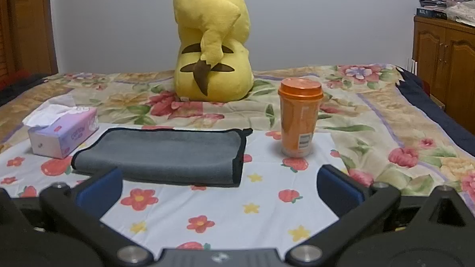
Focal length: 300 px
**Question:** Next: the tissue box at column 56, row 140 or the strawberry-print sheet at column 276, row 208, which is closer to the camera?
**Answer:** The strawberry-print sheet.

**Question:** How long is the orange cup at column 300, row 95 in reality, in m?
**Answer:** ~0.145 meters.

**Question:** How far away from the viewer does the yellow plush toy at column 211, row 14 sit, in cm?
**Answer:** ~78.4 centimeters.

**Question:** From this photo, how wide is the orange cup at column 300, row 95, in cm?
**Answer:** ~6.5 centimeters.

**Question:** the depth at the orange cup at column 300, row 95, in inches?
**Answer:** ~19.2 inches.

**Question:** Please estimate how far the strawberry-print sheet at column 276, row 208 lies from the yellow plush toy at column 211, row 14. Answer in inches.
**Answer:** ~22.0 inches.

